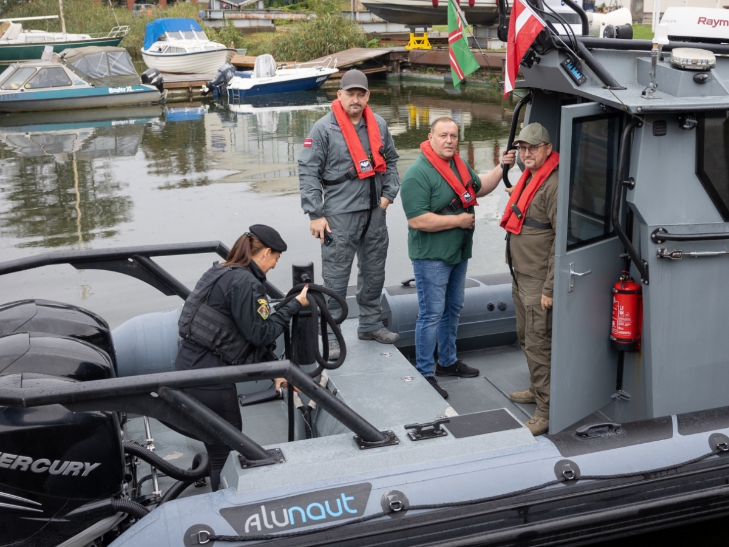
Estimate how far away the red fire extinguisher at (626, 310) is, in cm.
394.9
